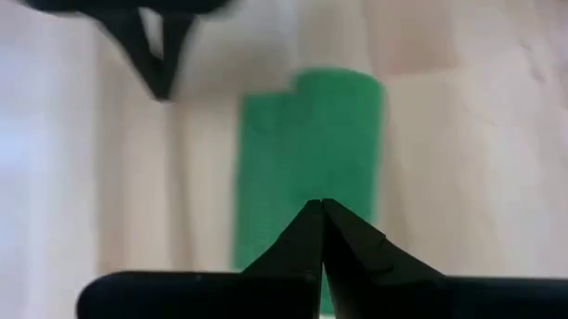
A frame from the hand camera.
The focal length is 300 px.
Operator: Give the 3D distance separating the spot at <88, 148> and the spot at <468, 220>. In inches, please. Leave out the unit.
Robot: 8.6
Operator: How far away does the spot at <553, 79> sit from the point where this was shot? In inches, please. Leave out the unit.
Robot: 6.2
Operator: depth from camera for the spot at <468, 220>
In inches, please. Leave out the unit.
Robot: 6.0
Operator: Depth reading at the spot at <88, 148>? In inches, please. Leave out the unit.
Robot: 7.2
Operator: What's the depth to the spot at <510, 50>? In inches, please. Leave out the unit.
Robot: 6.4
Operator: What's the distance to the spot at <172, 149> from the camera position? In inches, please. Leave out the unit.
Robot: 6.9
Operator: Please compute the straight-line distance between the spot at <172, 149> and the spot at <254, 202>. In inches, please. Leave out the unit.
Robot: 2.3
Operator: Let me know the depth of the spot at <321, 133>. In inches, please. Leave out the unit.
Robot: 6.4
